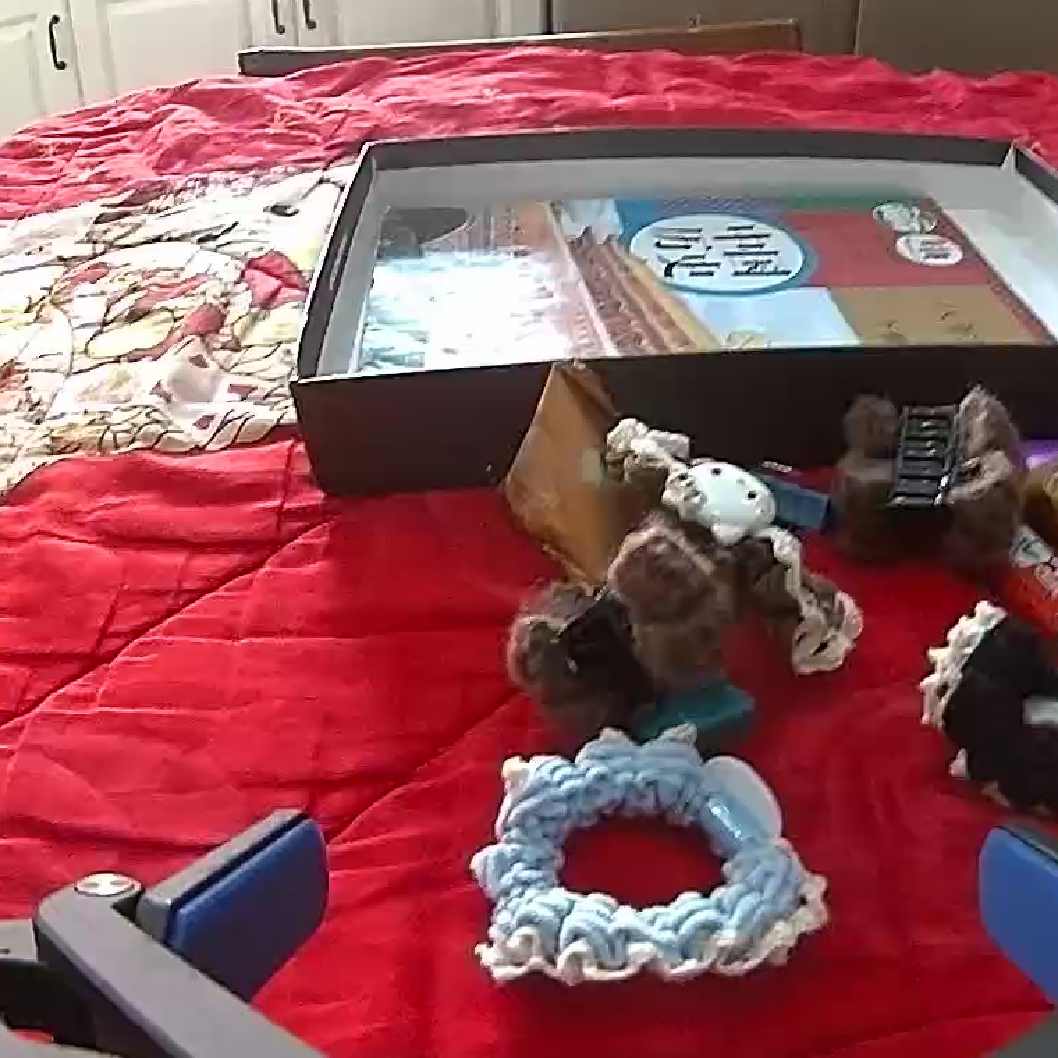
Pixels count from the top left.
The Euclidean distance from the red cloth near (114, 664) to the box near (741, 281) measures 10.8 inches.
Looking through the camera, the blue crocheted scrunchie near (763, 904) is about 7.3 inches away.
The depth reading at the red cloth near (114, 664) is 9.8 inches.
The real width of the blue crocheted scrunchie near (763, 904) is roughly 2.5 inches.
